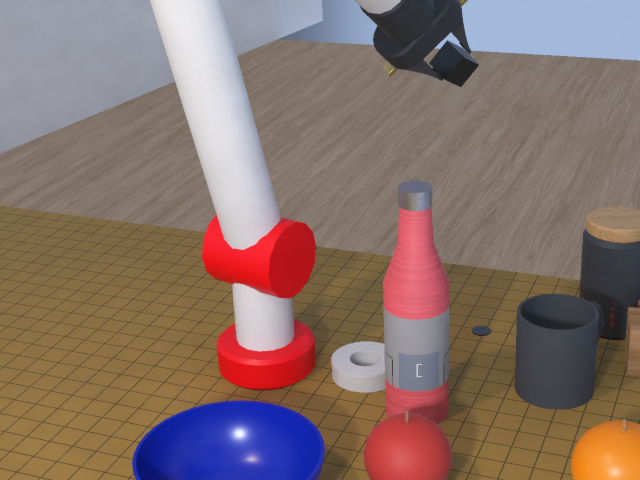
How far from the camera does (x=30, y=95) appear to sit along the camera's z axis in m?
4.58

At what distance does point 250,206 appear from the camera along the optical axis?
3.451ft

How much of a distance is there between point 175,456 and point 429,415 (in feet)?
0.79

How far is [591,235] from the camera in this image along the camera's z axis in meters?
1.17

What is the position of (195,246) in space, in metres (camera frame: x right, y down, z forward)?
(-0.161, 0.008, 1.459)

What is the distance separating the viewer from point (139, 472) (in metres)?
0.93

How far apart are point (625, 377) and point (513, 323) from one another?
152 mm

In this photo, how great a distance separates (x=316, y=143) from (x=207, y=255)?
3.37 m

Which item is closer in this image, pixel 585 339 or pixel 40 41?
pixel 585 339

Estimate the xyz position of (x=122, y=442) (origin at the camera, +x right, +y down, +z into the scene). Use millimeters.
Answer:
(-185, 190, 1055)

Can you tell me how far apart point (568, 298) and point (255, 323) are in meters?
0.31

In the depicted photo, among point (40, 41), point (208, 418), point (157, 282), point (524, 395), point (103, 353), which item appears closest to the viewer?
point (208, 418)

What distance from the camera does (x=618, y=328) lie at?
117.8cm

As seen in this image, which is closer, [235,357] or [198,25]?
[198,25]

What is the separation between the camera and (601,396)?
1092 millimetres

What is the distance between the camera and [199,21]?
94.0 centimetres

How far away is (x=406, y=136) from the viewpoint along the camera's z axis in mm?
4479
